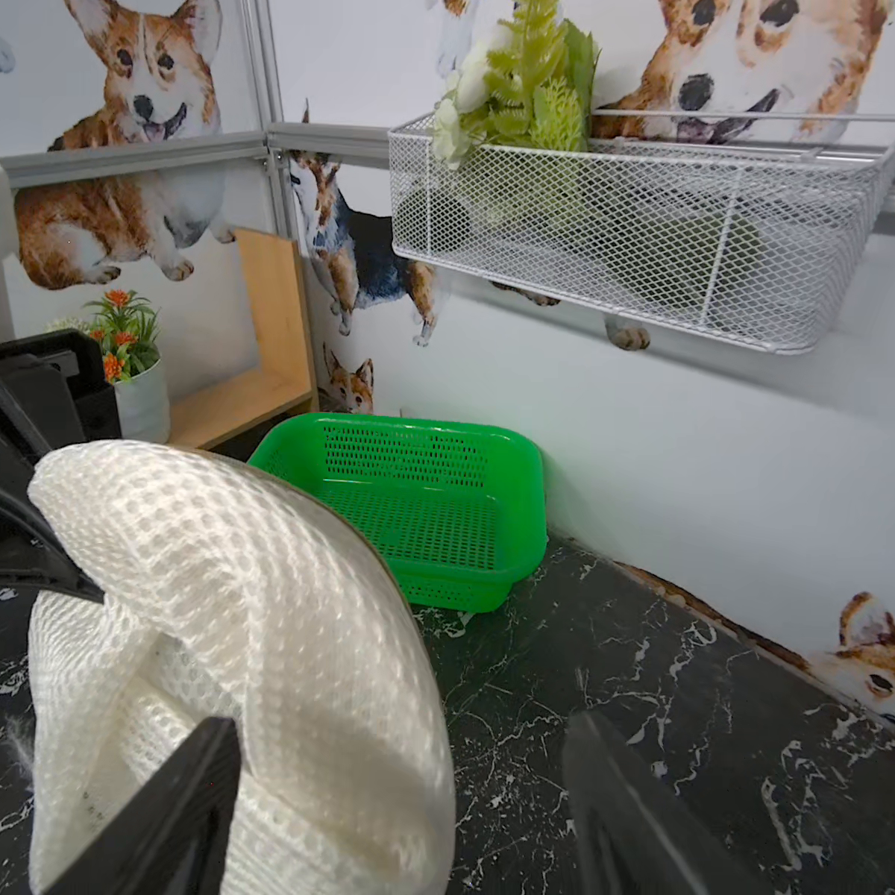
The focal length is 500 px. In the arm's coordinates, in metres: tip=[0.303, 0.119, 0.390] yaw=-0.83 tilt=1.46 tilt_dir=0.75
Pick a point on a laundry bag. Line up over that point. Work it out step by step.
Laundry bag: pixel (253, 620)
Spot straight below the gripper: (407, 785)
Offset right in the image ≈ -0.034 m
Offset up in the image ≈ 0.023 m
Image right, in the arm's axes = (cos(yaw), sin(yaw)) = (cos(-0.83), sin(-0.83)) = (0.675, -0.738)
Image up, in the arm's axes = (-sin(yaw), cos(yaw)) = (0.738, 0.675)
Move = offset right · image right + offset up · image up = -0.034 · (0.675, -0.738) + 0.023 · (0.738, 0.675) = (-0.006, 0.041) m
New position = tip + move = (0.303, 0.119) + (-0.006, 0.041) = (0.297, 0.160) m
Distance to move = √((-0.006)² + 0.041²) = 0.041 m
Lined up before moving (within 0.02 m)? 0.041 ≥ 0.02, so no
